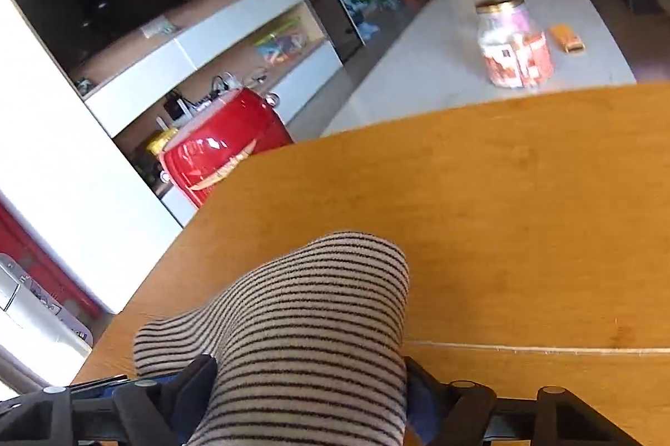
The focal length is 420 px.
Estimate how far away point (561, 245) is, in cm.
20.4
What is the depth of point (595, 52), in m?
0.530
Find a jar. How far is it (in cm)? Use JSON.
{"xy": [514, 44], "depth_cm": 52.0}
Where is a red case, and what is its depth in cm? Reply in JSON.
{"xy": [219, 156], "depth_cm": 74.8}
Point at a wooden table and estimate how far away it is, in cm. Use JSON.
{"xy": [549, 223], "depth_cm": 21.9}
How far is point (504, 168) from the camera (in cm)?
27.4
